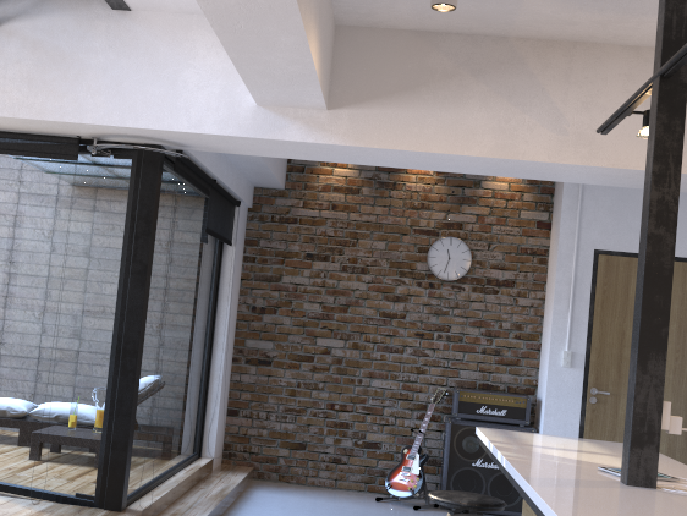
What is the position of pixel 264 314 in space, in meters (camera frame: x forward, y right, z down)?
(9.05, -0.66, 0.48)

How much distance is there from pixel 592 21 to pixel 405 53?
931mm

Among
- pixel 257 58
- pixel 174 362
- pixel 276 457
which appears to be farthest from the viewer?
pixel 276 457

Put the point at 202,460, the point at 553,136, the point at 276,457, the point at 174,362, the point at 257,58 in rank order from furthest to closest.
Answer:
the point at 276,457 > the point at 202,460 > the point at 174,362 > the point at 553,136 > the point at 257,58

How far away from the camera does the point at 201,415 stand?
27.9ft

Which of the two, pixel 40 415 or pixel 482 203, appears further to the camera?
pixel 482 203

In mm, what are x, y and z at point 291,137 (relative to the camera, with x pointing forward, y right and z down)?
(5503, -265, -613)

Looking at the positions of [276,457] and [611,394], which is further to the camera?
[276,457]

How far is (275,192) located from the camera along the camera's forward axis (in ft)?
29.9

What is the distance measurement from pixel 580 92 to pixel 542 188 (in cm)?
361

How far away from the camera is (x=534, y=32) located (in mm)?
5375

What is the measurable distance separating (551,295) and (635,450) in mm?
4939

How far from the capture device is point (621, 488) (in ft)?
12.0

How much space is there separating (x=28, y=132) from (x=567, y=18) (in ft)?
9.84

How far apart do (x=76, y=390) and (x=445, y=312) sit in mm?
3746

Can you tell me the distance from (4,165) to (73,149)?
65cm

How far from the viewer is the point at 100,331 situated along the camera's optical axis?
609 centimetres

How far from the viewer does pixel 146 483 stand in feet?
21.9

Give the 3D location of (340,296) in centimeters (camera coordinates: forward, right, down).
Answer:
(903, -3, 32)

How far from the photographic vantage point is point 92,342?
20.0 ft

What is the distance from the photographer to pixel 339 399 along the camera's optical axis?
898cm

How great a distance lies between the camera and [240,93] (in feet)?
18.1

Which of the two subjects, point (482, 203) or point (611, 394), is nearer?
point (611, 394)
